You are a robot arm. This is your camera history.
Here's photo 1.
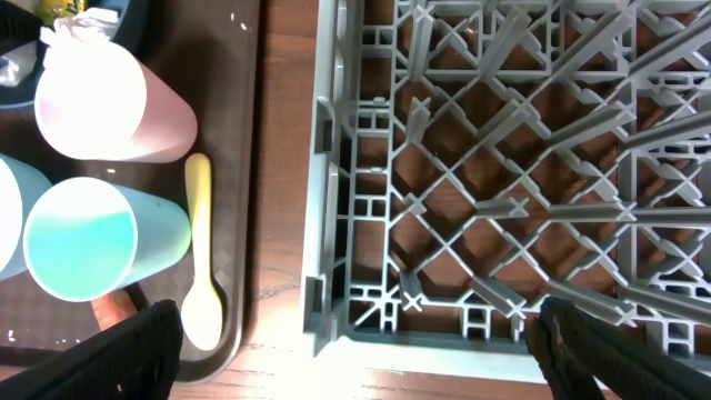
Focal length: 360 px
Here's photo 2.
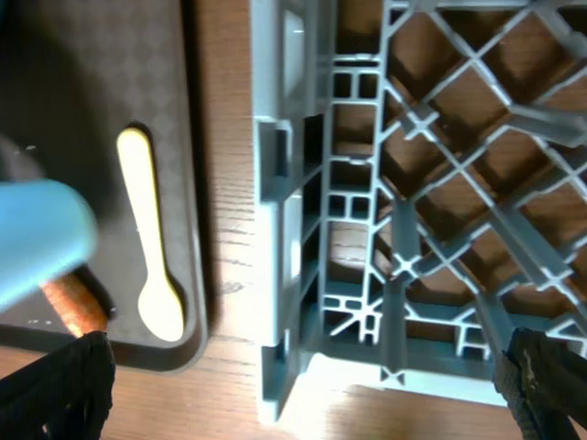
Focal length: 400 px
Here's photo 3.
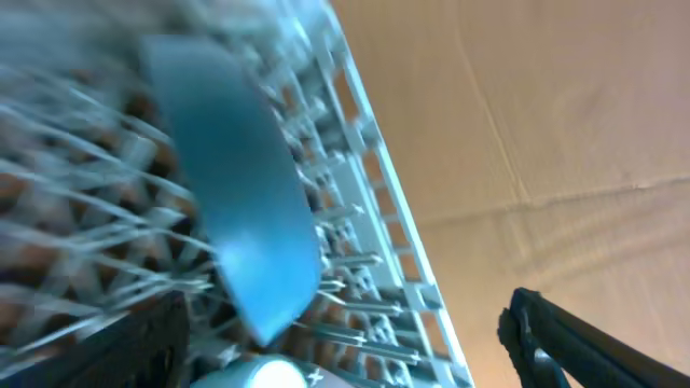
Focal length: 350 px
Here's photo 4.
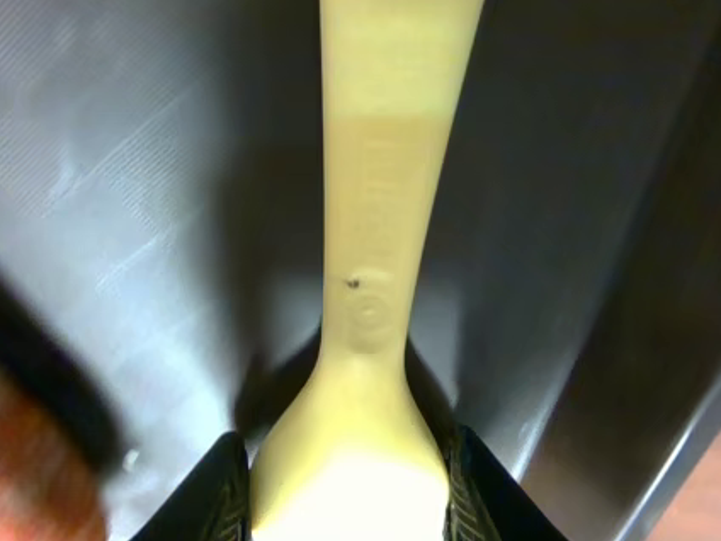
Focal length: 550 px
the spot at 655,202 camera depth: 8 centimetres.
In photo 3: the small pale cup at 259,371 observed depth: 23 centimetres.
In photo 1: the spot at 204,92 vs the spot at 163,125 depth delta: 6 centimetres.
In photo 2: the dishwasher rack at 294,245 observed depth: 18 centimetres.
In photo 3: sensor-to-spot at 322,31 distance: 35 centimetres.
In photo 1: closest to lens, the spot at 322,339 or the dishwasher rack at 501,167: The spot at 322,339.
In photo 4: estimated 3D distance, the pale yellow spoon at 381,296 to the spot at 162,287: 3 centimetres.
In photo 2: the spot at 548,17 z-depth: 18 centimetres.
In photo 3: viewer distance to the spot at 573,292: 38 centimetres.
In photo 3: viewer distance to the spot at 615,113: 30 centimetres.
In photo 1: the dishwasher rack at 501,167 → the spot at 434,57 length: 10 centimetres.
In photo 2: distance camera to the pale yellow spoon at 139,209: 27 centimetres.
